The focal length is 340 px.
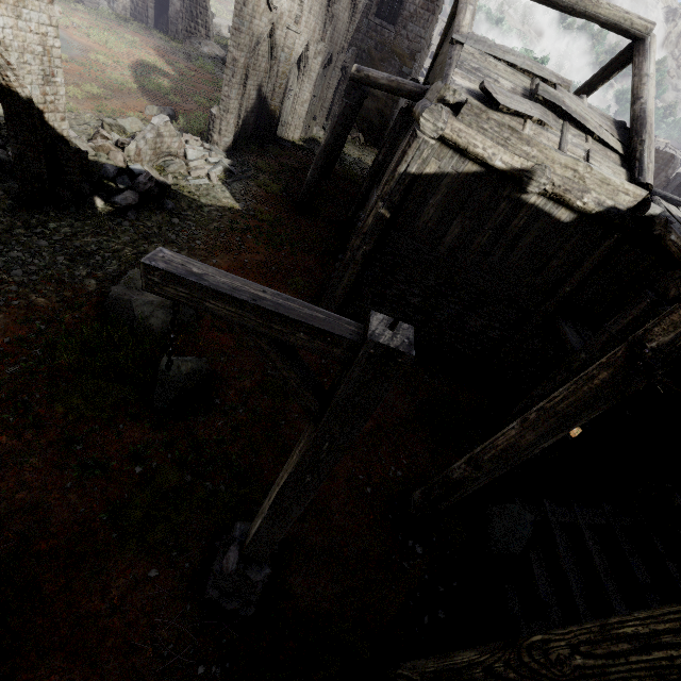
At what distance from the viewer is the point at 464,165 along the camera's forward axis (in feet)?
24.1

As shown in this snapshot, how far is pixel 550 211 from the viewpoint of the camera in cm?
765

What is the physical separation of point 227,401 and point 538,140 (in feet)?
26.8

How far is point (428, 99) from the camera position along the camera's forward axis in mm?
7820

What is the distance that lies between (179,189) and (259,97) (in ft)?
25.0

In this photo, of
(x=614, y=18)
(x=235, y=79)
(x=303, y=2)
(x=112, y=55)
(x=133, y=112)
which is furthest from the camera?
(x=112, y=55)

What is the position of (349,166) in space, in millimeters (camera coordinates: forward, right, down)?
(19812, 526, -10123)

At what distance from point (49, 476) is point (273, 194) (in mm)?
11352

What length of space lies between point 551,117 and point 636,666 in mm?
9044

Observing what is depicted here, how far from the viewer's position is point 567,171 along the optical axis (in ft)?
23.6

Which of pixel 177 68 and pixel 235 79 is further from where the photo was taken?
pixel 177 68

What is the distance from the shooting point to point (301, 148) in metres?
19.0

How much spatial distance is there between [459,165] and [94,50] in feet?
74.6

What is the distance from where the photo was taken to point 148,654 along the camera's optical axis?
13.2 ft

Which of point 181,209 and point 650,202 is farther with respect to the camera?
point 181,209

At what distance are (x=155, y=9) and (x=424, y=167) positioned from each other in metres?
37.5

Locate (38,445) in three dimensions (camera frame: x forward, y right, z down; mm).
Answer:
(4879, -4322, 1502)

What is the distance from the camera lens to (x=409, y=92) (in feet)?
34.3

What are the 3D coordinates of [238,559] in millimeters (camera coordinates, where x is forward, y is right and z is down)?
(3961, -1182, 2544)

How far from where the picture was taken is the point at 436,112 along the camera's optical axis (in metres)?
6.84

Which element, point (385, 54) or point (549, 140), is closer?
point (549, 140)

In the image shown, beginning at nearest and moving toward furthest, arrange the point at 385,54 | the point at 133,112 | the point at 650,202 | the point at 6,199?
1. the point at 650,202
2. the point at 6,199
3. the point at 133,112
4. the point at 385,54

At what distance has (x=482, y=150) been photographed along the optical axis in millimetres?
7055
